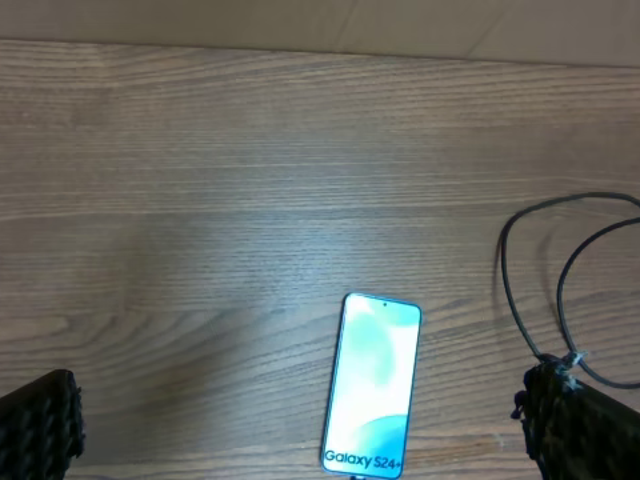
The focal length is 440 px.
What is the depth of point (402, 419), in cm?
39.2
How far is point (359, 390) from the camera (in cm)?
39.0
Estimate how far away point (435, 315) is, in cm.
41.9
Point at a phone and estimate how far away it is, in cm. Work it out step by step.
Pixel: (364, 442)
Endpoints: (332, 381), (410, 392)
Span in the image = sqrt((410 - 332)**2 + (392 - 381)**2) = 79 px
Physical span ~ 7.4 cm
Distance = focal length * physical span / span in the image = 440 * 7.4 / 79 = 41.2 cm
